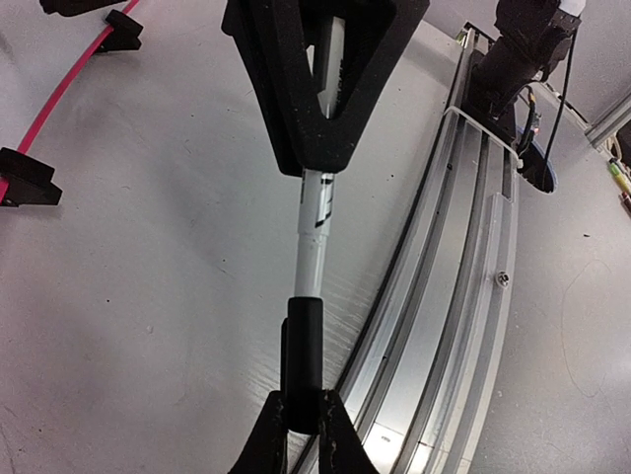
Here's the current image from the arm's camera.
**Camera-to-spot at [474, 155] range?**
Depth: 0.274 meters.

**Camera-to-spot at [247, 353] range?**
Depth: 0.155 meters.

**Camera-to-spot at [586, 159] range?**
Depth: 0.391 meters.

